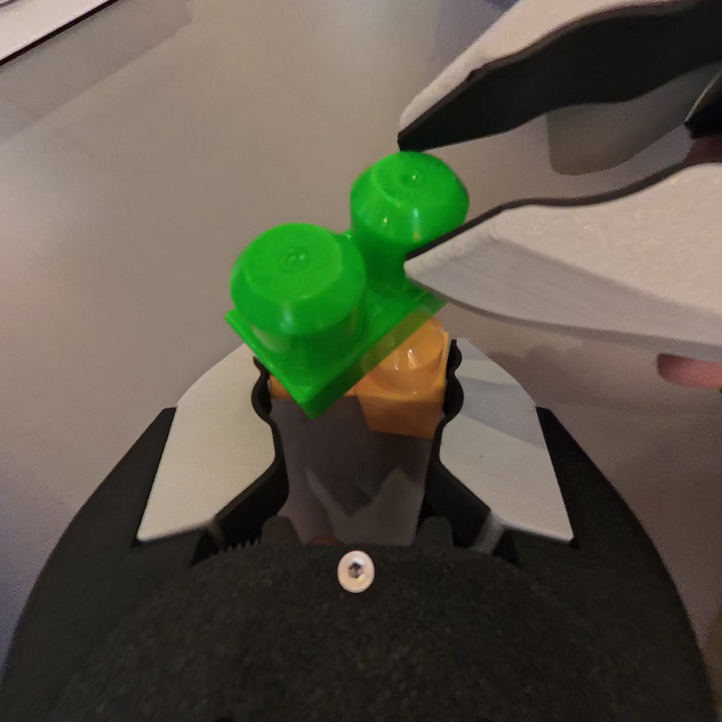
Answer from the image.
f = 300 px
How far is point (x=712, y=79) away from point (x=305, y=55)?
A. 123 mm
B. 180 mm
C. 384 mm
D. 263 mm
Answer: D
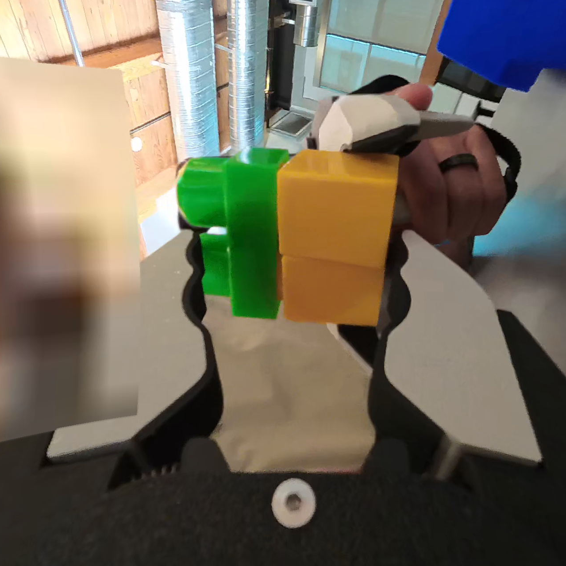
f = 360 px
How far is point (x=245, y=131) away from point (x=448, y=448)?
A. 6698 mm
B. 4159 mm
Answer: B
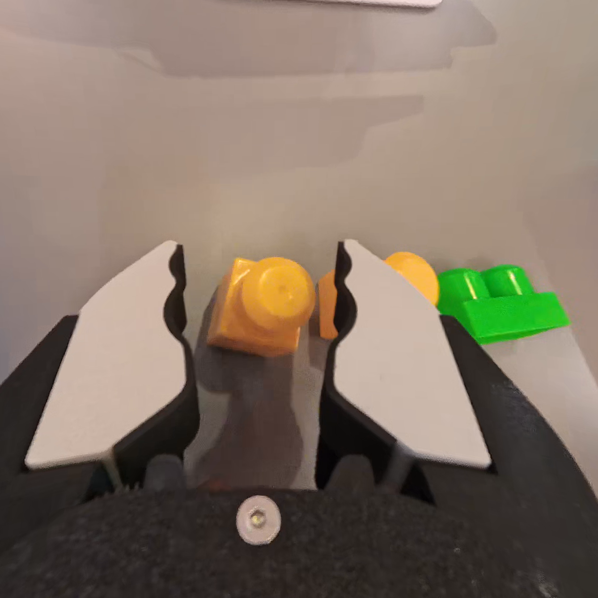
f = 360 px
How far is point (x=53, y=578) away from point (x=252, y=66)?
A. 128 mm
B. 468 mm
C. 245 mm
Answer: C
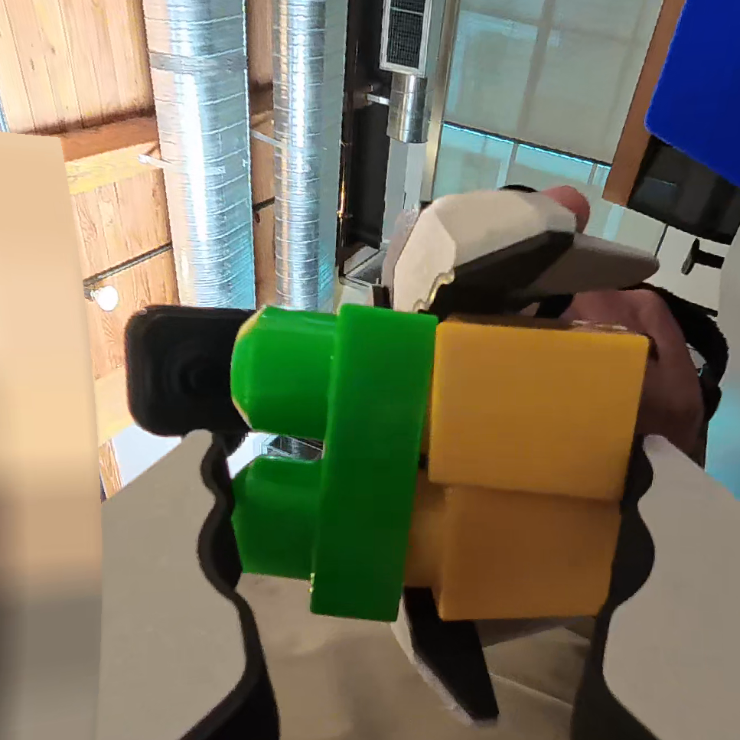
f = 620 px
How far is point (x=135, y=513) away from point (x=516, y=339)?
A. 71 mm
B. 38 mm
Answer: A
